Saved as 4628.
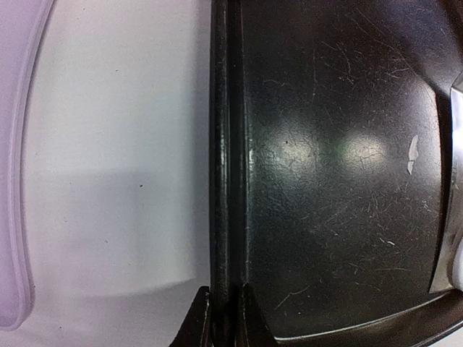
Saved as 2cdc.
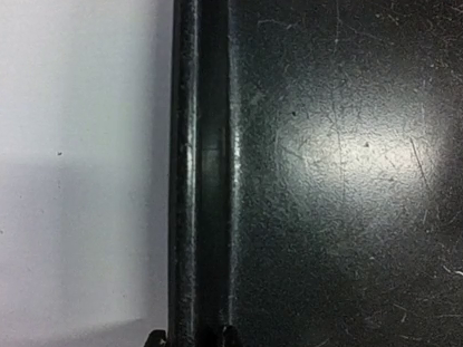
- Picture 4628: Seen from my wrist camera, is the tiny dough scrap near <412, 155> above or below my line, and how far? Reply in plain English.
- In the end effector frame, the vertical misalignment between the approach axis and the tiny dough scrap near <412, 155> is 47 mm up.
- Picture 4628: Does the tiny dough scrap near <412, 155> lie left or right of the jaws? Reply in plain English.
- Horizontally, the tiny dough scrap near <412, 155> is offset from the gripper to the right.
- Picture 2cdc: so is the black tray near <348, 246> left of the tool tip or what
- no
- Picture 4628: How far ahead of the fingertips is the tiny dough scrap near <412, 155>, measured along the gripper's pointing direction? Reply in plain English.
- The axial distance from the jaws to the tiny dough scrap near <412, 155> is 42 mm.
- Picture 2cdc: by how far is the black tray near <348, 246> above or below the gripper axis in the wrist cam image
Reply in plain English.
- Aligning the fingers with the black tray near <348, 246>, as seen in the wrist camera, takes a vertical move of 18 mm up.
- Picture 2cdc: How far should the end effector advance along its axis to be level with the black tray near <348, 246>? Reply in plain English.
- Counting only the direction the gripper points, the black tray near <348, 246> is ahead of the jaw tips by 20 mm.
